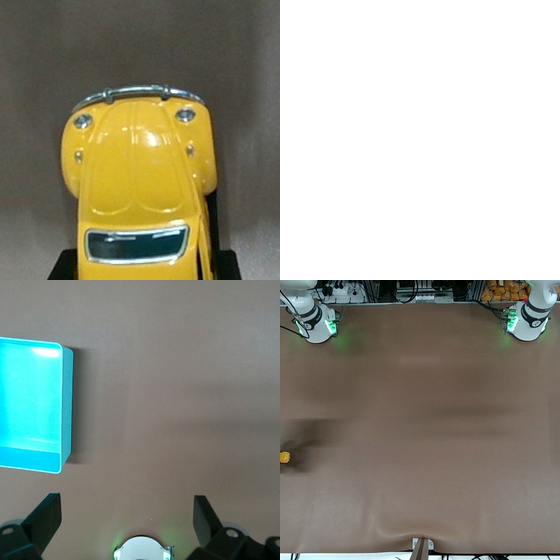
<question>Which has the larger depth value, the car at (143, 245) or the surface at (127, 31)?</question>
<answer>surface at (127, 31)</answer>
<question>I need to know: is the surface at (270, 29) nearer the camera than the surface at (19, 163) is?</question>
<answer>yes</answer>
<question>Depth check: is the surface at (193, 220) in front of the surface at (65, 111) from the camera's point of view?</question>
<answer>yes</answer>
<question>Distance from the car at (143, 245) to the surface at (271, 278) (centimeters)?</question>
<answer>6.0</answer>
